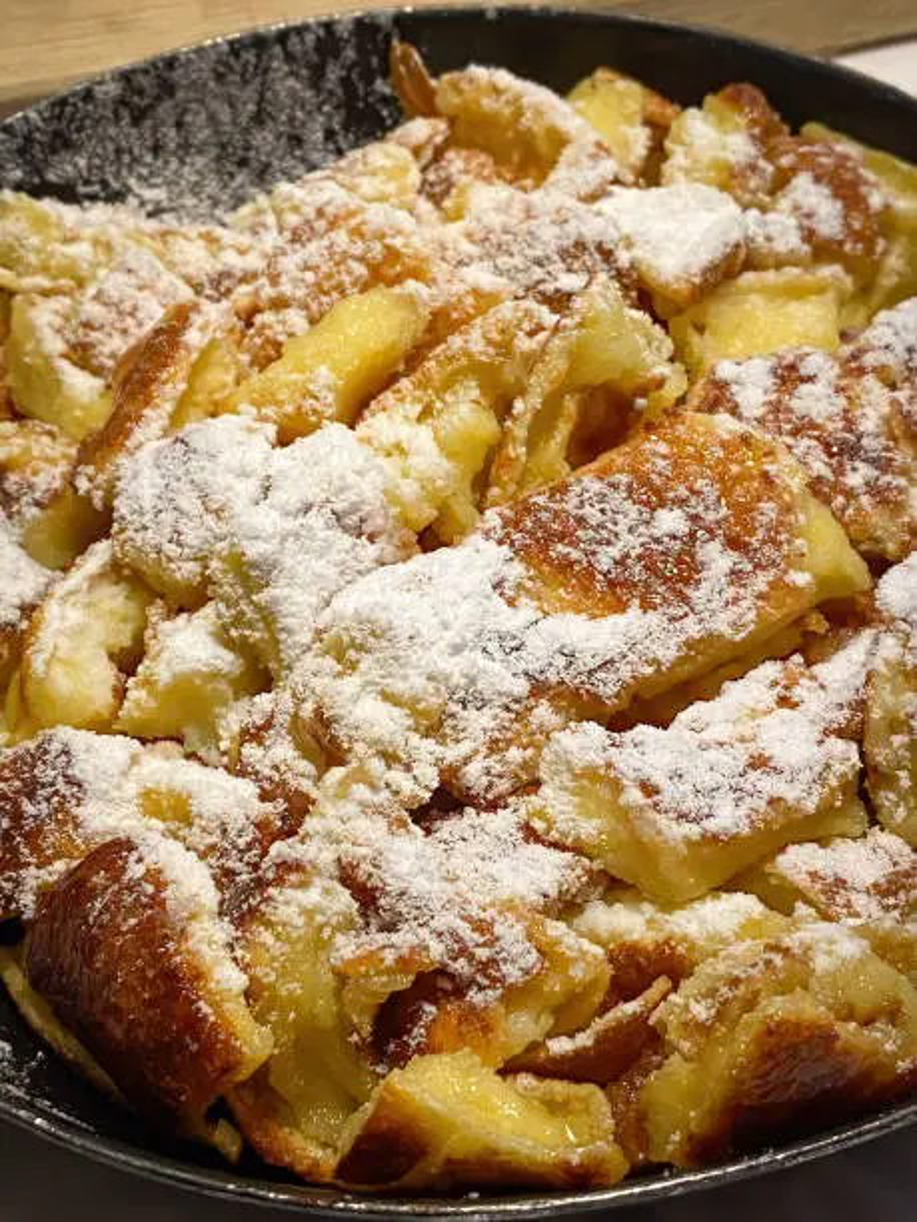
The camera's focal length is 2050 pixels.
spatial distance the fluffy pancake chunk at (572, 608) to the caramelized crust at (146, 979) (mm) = 117
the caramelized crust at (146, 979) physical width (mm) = 34
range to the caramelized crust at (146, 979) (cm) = 39.1
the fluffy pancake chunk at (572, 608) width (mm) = 48
